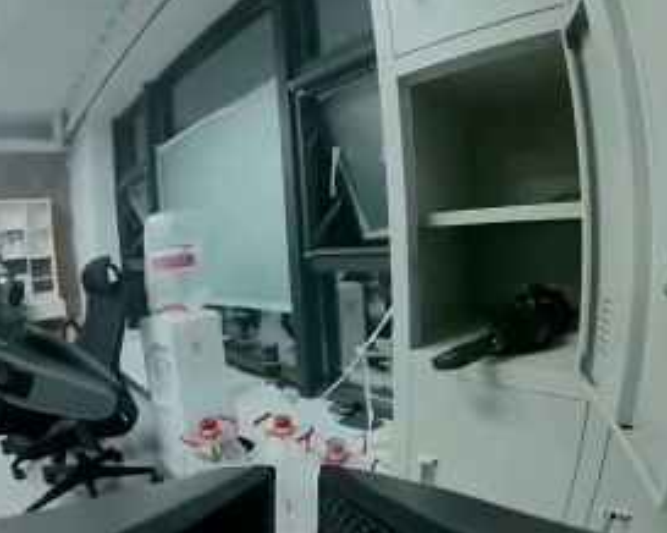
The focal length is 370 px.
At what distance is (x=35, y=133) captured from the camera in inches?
127.73

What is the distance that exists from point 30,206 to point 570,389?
15.037 feet

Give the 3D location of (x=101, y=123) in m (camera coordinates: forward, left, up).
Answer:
(3.172, 2.279, 1.465)

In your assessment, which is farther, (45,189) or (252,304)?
(45,189)

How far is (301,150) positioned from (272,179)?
27.8cm

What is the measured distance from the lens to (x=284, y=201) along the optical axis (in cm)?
165.3

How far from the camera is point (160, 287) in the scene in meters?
1.513

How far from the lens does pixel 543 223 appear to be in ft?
2.485

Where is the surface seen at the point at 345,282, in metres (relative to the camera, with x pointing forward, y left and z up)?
(1.773, -0.060, -0.076)

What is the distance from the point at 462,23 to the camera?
454 millimetres

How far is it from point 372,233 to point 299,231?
1.124 feet

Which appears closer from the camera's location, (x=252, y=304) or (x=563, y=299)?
(x=563, y=299)

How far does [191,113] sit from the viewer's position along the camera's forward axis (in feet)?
7.931

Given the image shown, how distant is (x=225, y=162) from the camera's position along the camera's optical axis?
82.35 inches

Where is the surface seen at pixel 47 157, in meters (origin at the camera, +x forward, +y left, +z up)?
(3.351, 3.123, 1.260)

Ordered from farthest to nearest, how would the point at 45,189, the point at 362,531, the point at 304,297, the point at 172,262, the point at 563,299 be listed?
1. the point at 45,189
2. the point at 304,297
3. the point at 172,262
4. the point at 563,299
5. the point at 362,531

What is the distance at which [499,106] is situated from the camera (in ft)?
2.294

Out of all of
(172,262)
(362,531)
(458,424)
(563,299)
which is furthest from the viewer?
(172,262)

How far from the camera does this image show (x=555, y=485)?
0.413m

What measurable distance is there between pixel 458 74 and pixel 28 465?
255.0cm

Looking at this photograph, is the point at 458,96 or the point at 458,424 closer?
the point at 458,424

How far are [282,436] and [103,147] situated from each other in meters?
3.401

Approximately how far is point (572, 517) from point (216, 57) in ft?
8.792
